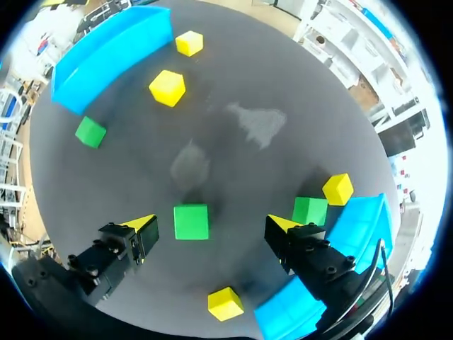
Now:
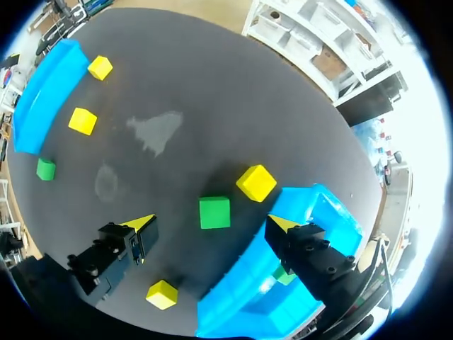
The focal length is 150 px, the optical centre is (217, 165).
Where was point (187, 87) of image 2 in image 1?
[287, 92]
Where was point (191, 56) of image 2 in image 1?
[284, 65]
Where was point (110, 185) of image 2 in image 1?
[196, 170]
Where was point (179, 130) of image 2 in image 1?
[284, 129]
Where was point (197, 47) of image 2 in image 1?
[287, 58]
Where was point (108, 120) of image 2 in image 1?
[202, 97]
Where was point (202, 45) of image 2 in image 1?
[291, 58]
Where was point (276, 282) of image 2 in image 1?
hidden
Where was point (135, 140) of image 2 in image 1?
[238, 127]
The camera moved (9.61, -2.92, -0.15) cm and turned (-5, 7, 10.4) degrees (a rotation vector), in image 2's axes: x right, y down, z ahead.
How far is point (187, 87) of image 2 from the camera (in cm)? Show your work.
In image 1: (287, 92)
Lens distortion: too large to triangulate
Depth by eye ≈ 17.9 cm
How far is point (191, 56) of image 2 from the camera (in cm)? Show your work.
In image 1: (284, 65)
Lens distortion: too large to triangulate
Depth by eye ≈ 18.5 cm
